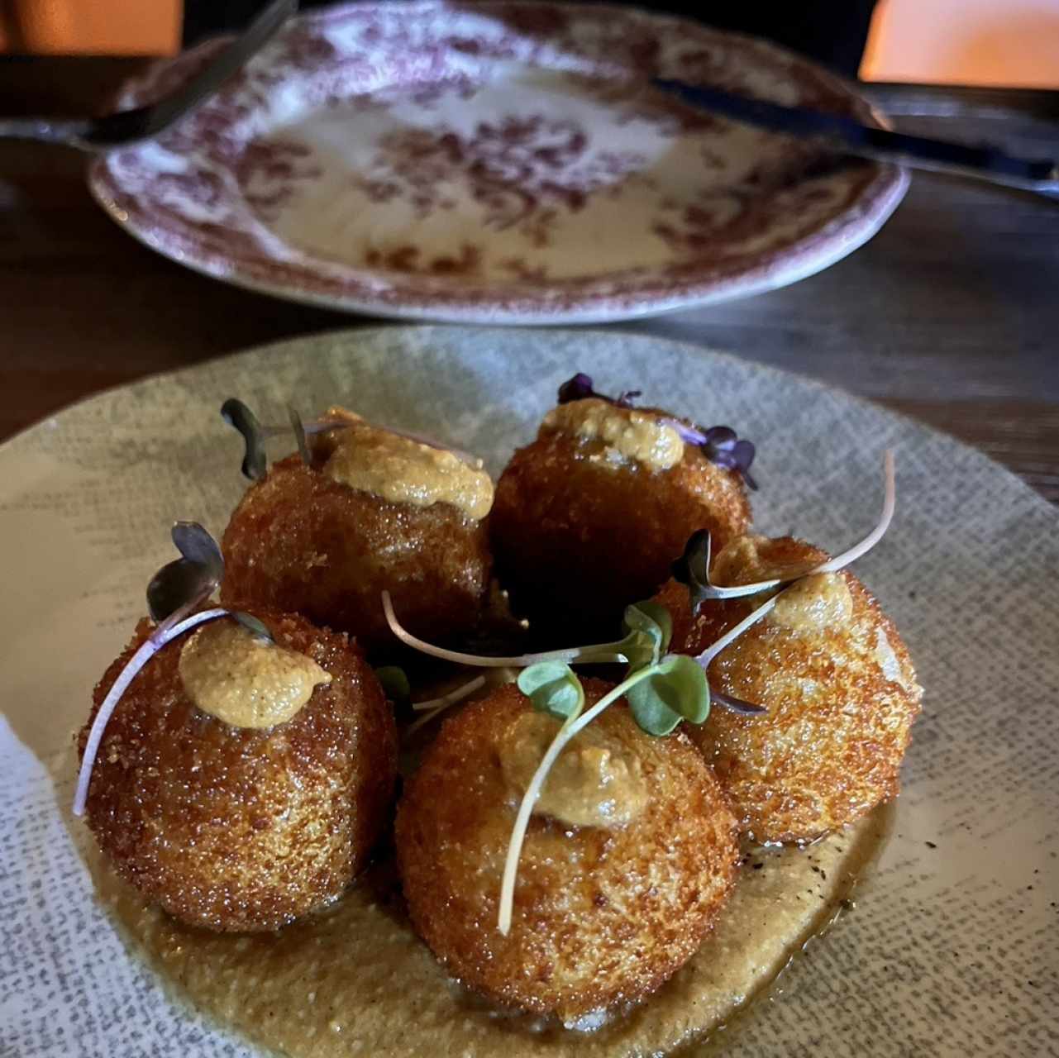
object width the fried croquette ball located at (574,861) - 4 cm
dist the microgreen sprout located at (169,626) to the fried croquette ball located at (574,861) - 6 cm
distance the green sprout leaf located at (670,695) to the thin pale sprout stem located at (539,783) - 2 cm
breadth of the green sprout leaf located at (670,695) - 1 cm
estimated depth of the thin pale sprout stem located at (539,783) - 20 cm
